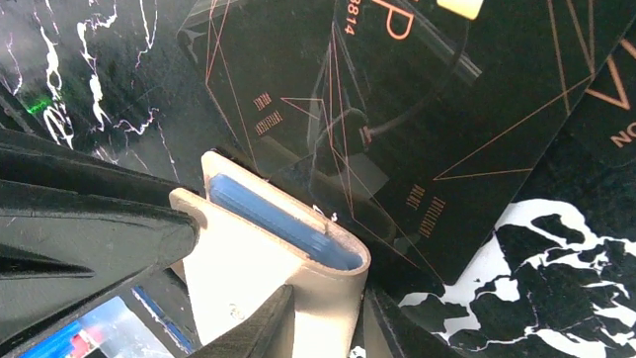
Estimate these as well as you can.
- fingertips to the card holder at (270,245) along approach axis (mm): 8
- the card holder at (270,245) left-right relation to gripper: left
